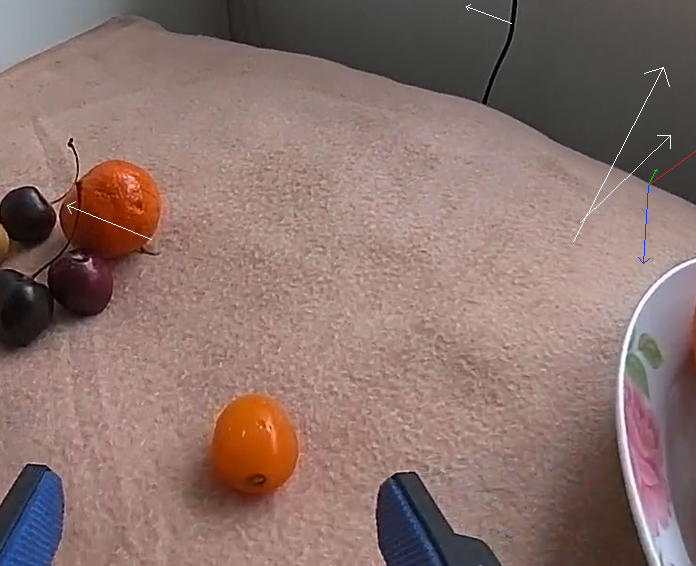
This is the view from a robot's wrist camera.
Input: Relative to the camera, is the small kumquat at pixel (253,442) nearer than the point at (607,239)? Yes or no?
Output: yes
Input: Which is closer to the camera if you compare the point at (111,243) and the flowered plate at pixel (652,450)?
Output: the flowered plate at pixel (652,450)
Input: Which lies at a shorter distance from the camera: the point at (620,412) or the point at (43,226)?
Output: the point at (620,412)
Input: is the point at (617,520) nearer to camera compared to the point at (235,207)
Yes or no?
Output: yes
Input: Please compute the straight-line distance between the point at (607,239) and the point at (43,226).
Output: 9.6 in
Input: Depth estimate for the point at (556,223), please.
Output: 9.8 in
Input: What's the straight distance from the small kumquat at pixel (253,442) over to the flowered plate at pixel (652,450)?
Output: 4.5 in
